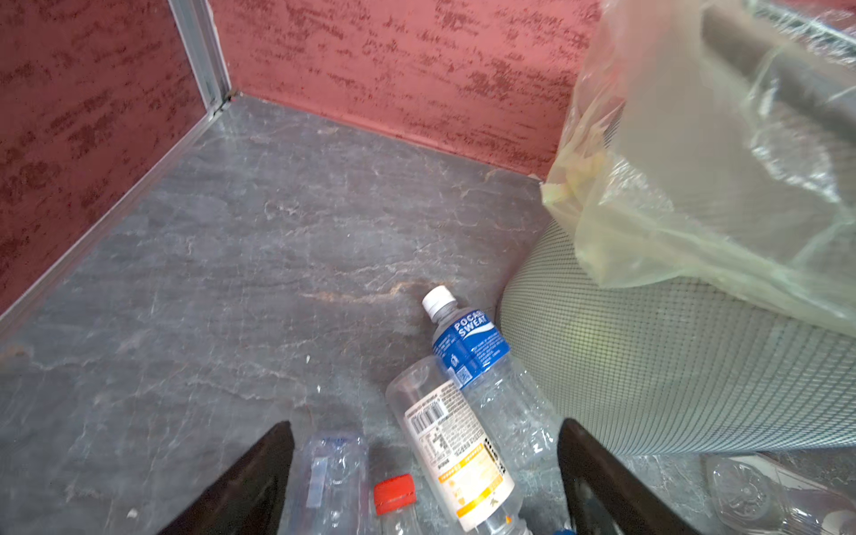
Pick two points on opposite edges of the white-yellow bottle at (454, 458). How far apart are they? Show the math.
Physical span ≈ 5.5 cm
Edge pixels: (425, 476), (489, 439)
Span in the image = √((489 − 425)² + (476 − 439)²) = 74 px
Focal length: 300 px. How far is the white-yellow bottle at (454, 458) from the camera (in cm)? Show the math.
Depth = focal length × physical span ÷ span in the image = 300 × 5.5 ÷ 74 = 22.3 cm
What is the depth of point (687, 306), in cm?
15.5
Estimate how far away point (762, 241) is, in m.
0.110
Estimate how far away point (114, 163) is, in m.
0.374
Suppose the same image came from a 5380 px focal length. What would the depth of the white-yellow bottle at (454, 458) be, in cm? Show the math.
Depth = focal length × physical span ÷ span in the image = 5380 × 5.5 ÷ 74 = 399.9 cm
